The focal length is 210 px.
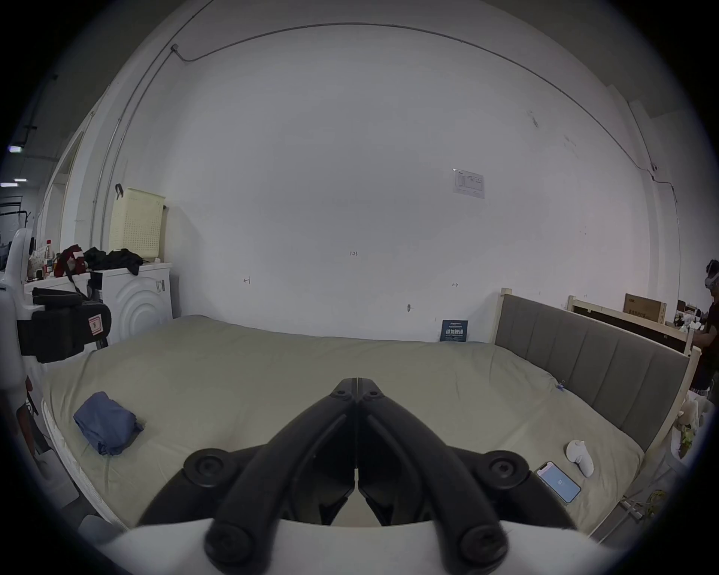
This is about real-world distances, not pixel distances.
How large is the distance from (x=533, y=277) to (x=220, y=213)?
84.28 inches

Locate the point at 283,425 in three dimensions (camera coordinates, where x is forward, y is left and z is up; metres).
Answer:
(0.447, 0.195, -0.349)

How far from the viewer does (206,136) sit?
1.035 metres

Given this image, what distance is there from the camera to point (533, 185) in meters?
1.079

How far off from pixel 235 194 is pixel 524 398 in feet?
5.769

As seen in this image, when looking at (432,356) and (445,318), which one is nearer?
(432,356)

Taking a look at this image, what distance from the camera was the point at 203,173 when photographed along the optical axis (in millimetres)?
1078

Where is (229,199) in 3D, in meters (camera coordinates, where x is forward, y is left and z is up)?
(1.107, 0.823, 0.560)

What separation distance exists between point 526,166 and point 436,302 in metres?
1.244

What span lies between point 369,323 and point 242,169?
125.1 centimetres

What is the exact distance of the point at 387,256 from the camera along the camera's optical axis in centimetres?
115.1

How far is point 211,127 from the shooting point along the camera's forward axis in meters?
1.024

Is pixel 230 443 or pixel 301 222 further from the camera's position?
pixel 301 222

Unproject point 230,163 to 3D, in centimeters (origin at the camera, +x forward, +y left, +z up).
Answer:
(107.4, 85.3, 82.3)

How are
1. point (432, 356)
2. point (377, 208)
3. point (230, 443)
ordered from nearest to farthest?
point (230, 443) → point (432, 356) → point (377, 208)

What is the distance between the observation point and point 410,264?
115.6 cm

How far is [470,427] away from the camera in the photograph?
0.455 meters

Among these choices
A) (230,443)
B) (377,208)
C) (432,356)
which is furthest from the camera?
(377,208)

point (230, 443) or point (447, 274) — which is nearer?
point (230, 443)

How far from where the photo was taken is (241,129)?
3.410 ft

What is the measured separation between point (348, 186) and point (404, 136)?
0.484 metres

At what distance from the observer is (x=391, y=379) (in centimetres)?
72.2

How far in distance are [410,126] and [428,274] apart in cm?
93.1
